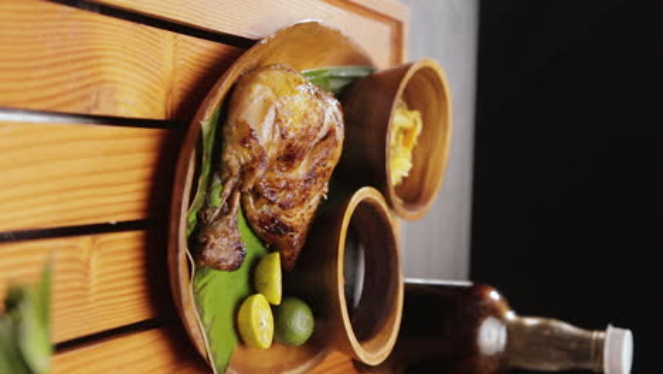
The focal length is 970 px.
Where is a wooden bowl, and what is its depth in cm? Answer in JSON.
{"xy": [330, 279], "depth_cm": 71.1}
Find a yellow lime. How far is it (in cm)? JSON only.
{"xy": [255, 322], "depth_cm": 68.1}
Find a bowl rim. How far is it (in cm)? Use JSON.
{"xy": [398, 275], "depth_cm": 77.8}
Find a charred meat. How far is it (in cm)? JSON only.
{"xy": [272, 165], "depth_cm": 68.0}
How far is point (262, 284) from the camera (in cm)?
70.4
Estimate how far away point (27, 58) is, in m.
0.585
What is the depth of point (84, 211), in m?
0.619
